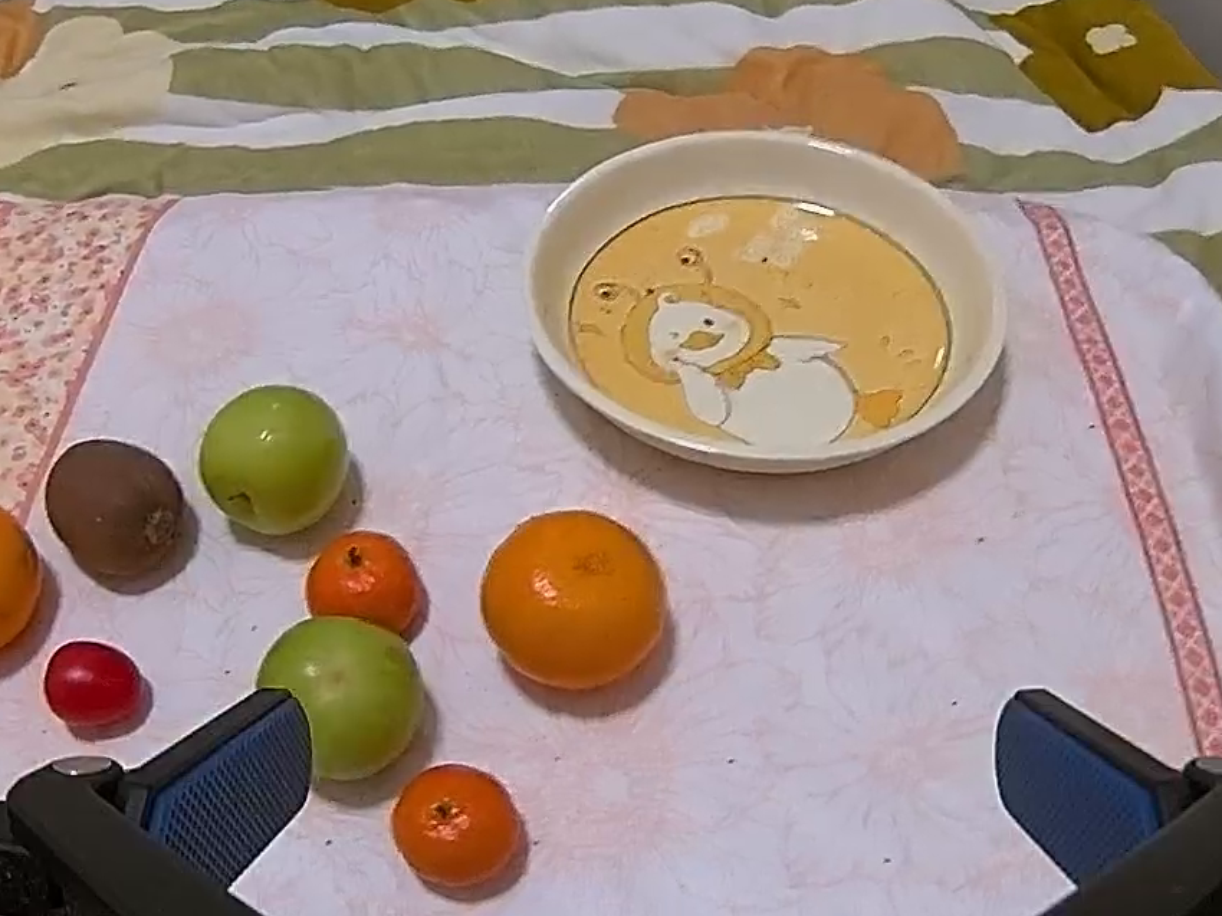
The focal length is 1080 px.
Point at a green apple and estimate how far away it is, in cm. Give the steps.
Location: (340, 695)
Edges: (303, 620), (396, 764)
Size in the image = sqrt((396 - 303)**2 + (764 - 620)**2) = 171 px
Real size ~ 5.2 cm
Distance = focal length * real size / size in the image = 1080 * 5.2 / 171 = 32.8 cm
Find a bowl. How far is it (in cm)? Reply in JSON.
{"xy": [976, 311], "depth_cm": 43.7}
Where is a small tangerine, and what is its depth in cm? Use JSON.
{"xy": [459, 824], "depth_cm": 29.3}
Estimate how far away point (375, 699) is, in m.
0.306
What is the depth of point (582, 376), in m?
0.422
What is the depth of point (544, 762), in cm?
33.6
